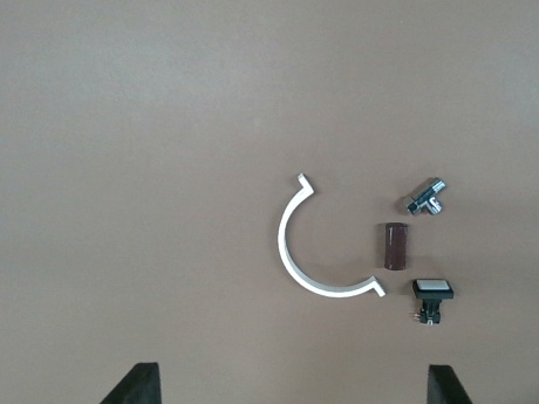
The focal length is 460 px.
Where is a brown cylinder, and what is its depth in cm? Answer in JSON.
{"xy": [395, 260], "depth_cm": 61.1}
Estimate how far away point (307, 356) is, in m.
0.665
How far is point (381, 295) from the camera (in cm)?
64.6
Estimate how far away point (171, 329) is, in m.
0.656
